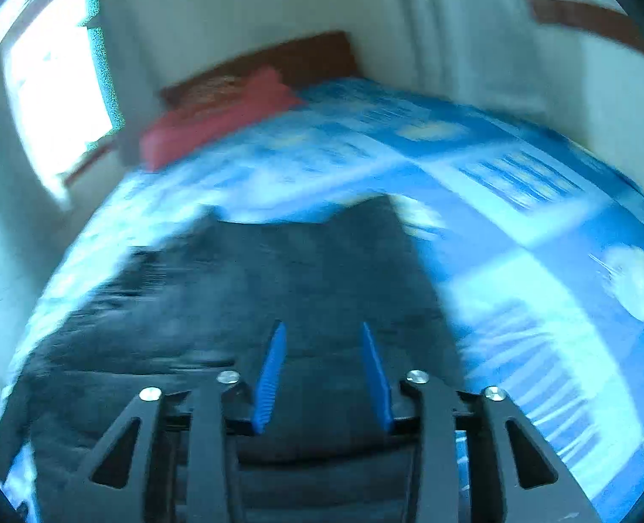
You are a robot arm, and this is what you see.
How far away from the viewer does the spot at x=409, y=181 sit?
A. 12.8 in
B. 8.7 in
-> A
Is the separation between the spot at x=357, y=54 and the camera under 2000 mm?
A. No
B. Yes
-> B
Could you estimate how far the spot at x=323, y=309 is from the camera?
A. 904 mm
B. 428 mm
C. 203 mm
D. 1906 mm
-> C
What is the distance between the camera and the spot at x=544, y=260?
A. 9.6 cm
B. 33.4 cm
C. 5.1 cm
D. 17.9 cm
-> D
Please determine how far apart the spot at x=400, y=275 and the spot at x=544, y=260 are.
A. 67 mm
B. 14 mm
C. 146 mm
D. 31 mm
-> C
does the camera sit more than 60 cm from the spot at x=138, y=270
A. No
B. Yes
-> A
